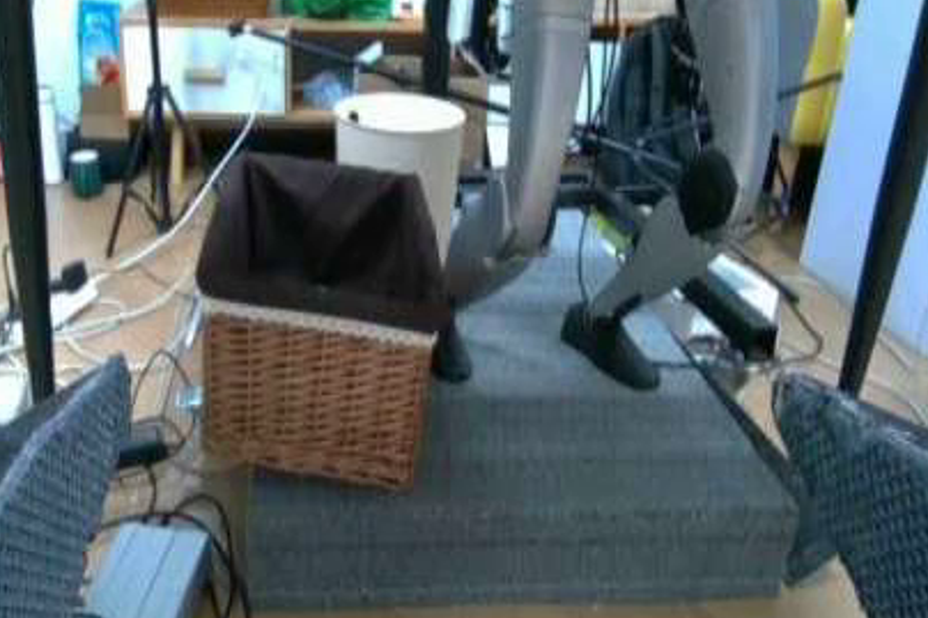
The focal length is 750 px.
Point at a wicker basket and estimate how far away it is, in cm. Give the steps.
Pixel: (313, 391)
Endpoints: (204, 378), (424, 412)
Apparent size = √((424 - 204)² + (412 - 378)²) = 223 px
True size ≈ 29.3 cm
Depth = focal length × true size / apparent size = 750 × 29.3 / 223 = 98.5 cm
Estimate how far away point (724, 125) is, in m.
1.03
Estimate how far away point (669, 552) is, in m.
1.04
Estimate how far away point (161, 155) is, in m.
2.13
